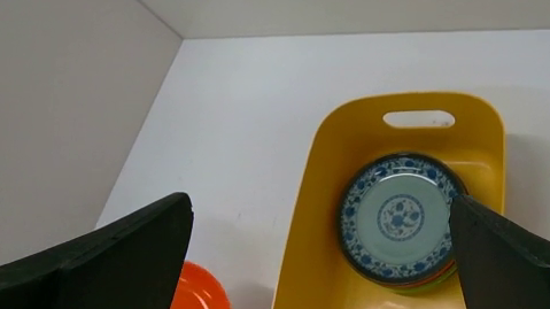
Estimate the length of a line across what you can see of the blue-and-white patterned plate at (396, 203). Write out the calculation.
True size ≈ 14.7 cm
Opposite edges: (385, 283), (410, 154)
Size in pixels = √((410 - 385)² + (283 - 154)²) = 131 px
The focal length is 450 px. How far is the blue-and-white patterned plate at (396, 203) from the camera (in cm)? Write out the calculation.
Distance from the camera = focal length · true size / size in pixels = 450 · 14.7 / 131 = 50.5 cm
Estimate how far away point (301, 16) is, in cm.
71.1
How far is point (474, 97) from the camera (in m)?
0.440
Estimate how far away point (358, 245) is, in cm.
50.8
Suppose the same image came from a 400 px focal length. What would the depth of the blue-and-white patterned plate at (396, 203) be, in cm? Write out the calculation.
Distance from the camera = focal length · true size / size in pixels = 400 · 14.7 / 131 = 44.9 cm
